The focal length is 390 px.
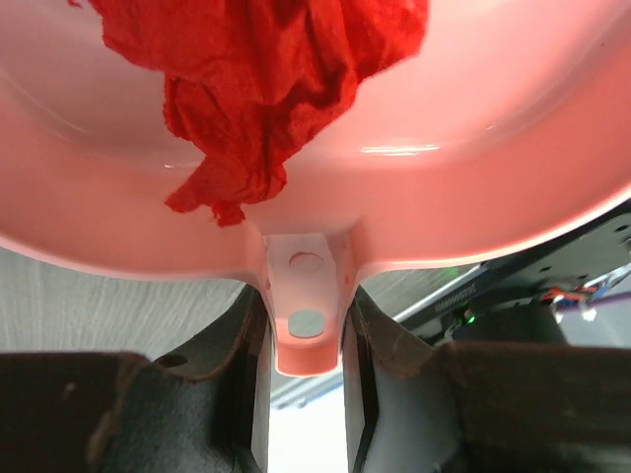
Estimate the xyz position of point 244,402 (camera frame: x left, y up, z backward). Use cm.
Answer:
(1.5, -3.4, -7.9)

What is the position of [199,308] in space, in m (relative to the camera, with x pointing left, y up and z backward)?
(0.061, -0.037, -0.201)

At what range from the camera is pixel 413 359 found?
7.3cm

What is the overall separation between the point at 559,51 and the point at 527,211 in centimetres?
3.6

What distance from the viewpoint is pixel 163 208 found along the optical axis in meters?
0.101

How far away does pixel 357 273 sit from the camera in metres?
0.096

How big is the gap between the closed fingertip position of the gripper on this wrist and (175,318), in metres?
0.095

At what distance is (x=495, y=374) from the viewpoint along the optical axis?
0.033 m

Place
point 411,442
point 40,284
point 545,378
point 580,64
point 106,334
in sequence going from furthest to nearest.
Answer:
1. point 106,334
2. point 40,284
3. point 580,64
4. point 411,442
5. point 545,378

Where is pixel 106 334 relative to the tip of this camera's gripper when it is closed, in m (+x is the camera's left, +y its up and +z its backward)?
(0.110, -0.034, -0.059)

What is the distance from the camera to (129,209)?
0.098 metres

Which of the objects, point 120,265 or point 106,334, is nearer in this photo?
point 120,265

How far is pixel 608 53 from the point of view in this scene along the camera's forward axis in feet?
0.268

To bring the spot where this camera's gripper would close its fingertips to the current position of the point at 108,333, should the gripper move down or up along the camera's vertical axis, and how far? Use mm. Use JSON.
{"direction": "down", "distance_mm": 33}

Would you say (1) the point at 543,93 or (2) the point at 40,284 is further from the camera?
(2) the point at 40,284

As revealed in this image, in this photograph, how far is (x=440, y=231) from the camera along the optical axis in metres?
0.099

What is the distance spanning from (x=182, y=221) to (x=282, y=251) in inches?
1.07

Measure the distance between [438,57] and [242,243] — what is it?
0.213ft

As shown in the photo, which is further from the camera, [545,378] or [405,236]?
[405,236]

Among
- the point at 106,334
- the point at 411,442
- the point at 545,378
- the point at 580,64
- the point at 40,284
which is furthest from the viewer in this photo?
the point at 106,334

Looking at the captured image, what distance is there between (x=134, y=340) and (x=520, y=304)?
0.734 ft

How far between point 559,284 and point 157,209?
0.800ft

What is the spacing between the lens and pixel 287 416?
47.1 centimetres

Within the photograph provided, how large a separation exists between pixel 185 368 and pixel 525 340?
7.92 inches

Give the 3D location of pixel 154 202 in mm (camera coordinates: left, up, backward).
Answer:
(43, 10, -101)

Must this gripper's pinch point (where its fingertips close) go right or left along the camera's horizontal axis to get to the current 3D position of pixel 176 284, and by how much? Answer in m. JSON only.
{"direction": "left", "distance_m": 0.060}

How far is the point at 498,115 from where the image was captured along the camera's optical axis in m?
0.100
